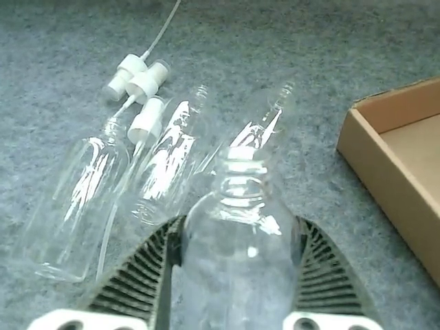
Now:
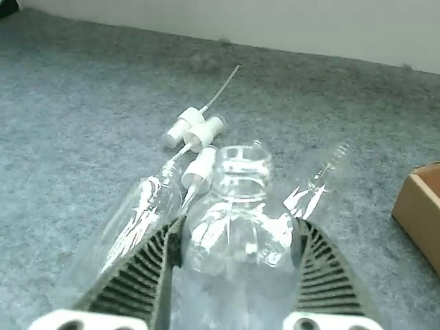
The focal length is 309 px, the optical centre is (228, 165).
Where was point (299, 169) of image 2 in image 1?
[249, 112]
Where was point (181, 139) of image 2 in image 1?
[124, 91]
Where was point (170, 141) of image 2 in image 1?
[112, 94]
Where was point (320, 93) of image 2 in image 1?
[268, 25]
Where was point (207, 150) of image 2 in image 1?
[152, 101]
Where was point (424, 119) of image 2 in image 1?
[372, 47]
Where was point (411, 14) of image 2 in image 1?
out of view
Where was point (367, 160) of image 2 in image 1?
[315, 95]
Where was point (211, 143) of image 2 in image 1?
[156, 93]
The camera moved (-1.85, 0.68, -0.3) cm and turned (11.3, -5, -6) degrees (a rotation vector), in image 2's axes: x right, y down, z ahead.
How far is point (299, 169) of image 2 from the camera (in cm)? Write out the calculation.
In image 1: (249, 112)
Lens distortion: small
Corrected for the turn = (249, 112) rotated by (-11.3, 5, 6) degrees = (278, 177)
Shift in x = 278 − 299 = -21 px
Pixels from centre = 278 − 228 = 50 px
Depth = (focal length × move right − pixels from centre × move ahead) ÷ shift = (309 × (-1.85) − 50 × (-0.3)) ÷ (-21) = (-571.65 − (-15)) ÷ (-21) = -556.65 ÷ (-21) = 26.5 cm
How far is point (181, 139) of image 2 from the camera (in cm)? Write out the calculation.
In image 1: (124, 91)
Lens distortion: small
Corrected for the turn = (124, 91) rotated by (-11.3, 5, 6) degrees = (161, 146)
Shift in x = 161 − 181 = -20 px
Pixels from centre = 161 − 228 = -67 px
Depth = (focal length × move right − pixels from centre × move ahead) ÷ shift = (309 × (-1.85) − (-67) × (-0.3)) ÷ (-20) = (-571.65 − 20.1) ÷ (-20) = -591.75 ÷ (-20) = 29.6 cm
